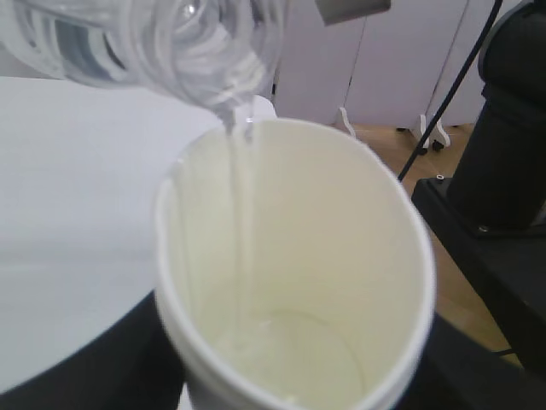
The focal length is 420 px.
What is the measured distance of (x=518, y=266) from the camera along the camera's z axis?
1.040 feet

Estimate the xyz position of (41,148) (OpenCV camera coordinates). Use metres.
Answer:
(-0.207, -0.038, 0.378)

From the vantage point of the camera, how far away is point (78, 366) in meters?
0.074

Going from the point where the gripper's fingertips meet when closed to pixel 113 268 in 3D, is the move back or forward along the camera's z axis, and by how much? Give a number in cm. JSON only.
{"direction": "forward", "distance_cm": 15.9}

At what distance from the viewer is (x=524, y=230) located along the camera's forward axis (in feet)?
1.131

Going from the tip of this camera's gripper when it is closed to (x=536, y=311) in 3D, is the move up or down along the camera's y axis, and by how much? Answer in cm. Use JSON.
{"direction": "down", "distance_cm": 4.9}

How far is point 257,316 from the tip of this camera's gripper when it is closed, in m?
0.025

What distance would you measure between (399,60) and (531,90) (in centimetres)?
176.3

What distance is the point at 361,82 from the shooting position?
195.4 cm

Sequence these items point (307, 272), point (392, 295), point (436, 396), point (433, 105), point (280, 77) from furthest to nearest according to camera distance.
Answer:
point (433, 105) → point (280, 77) → point (307, 272) → point (392, 295) → point (436, 396)

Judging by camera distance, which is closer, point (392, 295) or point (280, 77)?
point (392, 295)

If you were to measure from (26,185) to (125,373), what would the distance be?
1.035 feet

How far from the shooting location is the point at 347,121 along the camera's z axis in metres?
2.025

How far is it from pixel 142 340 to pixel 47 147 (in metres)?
0.353

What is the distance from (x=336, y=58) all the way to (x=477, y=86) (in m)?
0.852

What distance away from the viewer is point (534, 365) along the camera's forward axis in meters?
0.278

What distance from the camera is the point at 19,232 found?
0.965 ft

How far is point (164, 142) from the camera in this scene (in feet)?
1.365

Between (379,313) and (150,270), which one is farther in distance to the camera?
(150,270)

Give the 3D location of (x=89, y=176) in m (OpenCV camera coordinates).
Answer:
(-0.155, -0.012, 0.356)

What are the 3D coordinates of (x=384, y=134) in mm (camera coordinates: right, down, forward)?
(570, -290, 2158)

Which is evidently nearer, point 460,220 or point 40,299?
point 40,299

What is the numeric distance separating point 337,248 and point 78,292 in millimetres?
203

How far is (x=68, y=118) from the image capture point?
427mm

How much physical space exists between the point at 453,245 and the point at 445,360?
30.1 centimetres

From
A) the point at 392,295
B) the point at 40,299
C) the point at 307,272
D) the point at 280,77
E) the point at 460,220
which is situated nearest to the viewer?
the point at 392,295

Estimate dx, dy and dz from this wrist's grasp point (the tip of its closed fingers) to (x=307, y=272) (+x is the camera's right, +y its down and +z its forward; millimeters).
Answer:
(8, -6, 10)
